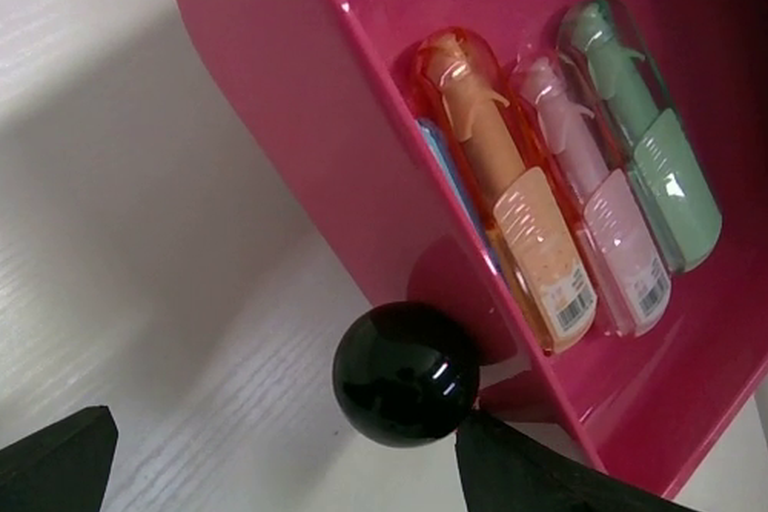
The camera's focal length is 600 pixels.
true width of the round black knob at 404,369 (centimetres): 2.7
